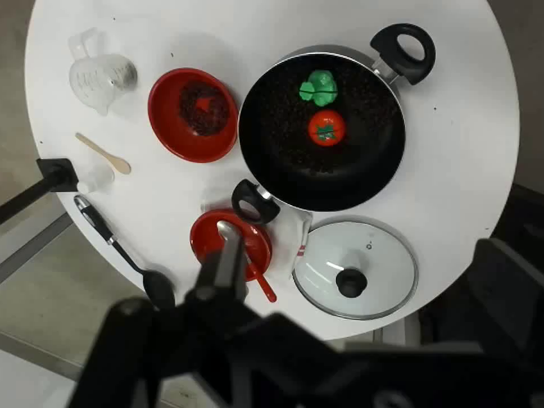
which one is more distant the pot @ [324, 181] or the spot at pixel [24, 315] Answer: The spot at pixel [24, 315].
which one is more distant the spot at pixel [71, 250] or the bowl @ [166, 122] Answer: The spot at pixel [71, 250].
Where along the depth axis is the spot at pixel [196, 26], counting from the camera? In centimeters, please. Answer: About 67.0 cm.
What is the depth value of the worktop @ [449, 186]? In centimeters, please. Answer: About 66.5 cm.
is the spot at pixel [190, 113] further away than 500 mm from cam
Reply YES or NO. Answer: YES.
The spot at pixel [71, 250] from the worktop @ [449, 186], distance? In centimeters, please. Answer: About 178.6 cm.
